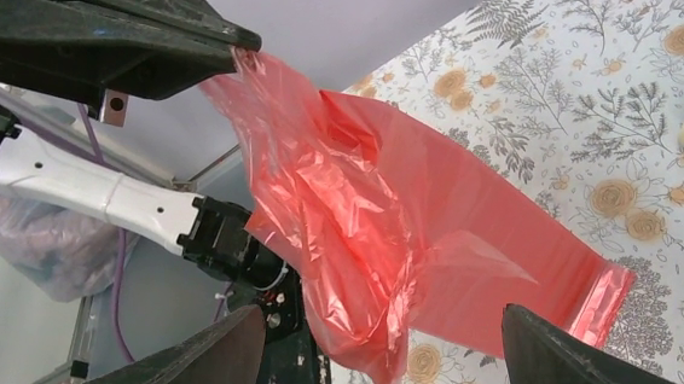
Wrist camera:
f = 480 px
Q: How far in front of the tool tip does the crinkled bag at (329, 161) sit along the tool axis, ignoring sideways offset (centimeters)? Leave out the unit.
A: 6.8
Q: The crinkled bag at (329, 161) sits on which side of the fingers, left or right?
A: left
